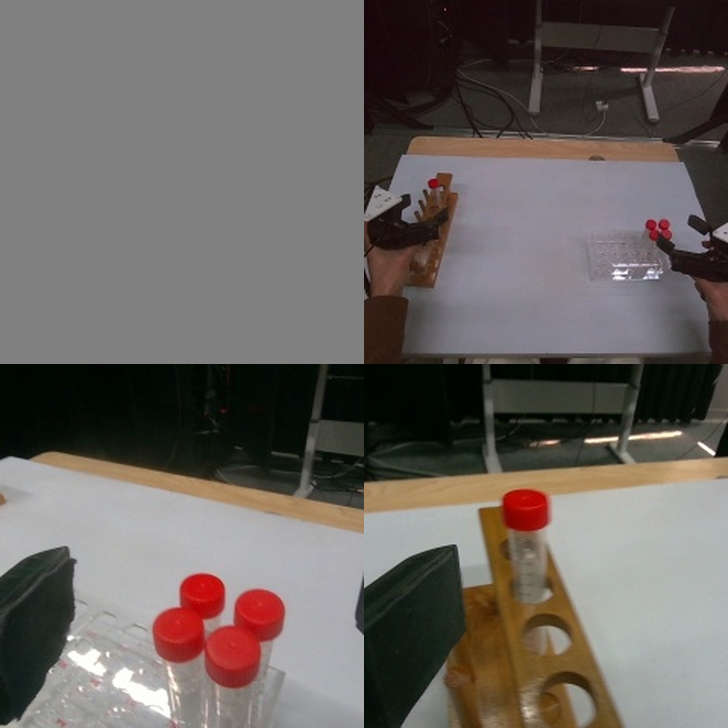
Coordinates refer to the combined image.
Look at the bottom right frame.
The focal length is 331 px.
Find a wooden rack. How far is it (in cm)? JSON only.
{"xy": [530, 667], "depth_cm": 13.3}
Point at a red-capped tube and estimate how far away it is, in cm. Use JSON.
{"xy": [525, 546], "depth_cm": 14.7}
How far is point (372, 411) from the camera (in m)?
1.66
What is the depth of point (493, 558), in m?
0.18
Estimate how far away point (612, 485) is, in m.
0.47
